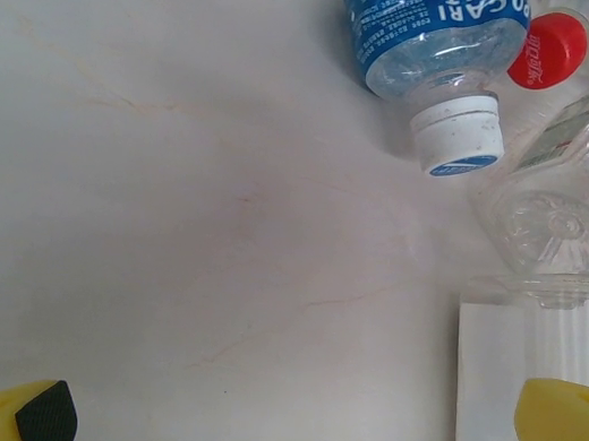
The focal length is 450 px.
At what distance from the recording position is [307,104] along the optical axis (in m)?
0.181

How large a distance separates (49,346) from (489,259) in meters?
0.181

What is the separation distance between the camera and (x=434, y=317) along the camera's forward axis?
0.610 ft

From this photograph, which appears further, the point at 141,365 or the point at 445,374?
the point at 445,374

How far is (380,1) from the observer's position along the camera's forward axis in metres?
0.161

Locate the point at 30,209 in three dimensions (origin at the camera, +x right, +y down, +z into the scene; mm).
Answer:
(-80, -3, 132)

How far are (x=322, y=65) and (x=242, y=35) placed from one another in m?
0.035

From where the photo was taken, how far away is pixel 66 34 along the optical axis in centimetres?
14.7

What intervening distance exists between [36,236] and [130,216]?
0.028 m

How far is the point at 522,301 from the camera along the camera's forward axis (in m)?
0.166

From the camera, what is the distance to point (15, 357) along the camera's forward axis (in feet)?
0.401

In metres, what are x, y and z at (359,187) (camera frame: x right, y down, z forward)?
(0.027, -0.014, 0.184)

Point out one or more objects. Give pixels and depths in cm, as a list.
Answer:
- blue-label bottle (433, 18): 15.5 cm
- red cap (546, 50): 19.3 cm

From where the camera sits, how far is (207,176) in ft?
0.516

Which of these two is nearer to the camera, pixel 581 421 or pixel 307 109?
pixel 581 421

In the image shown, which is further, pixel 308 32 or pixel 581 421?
pixel 308 32

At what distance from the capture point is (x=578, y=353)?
132mm

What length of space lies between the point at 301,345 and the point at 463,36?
12.1cm
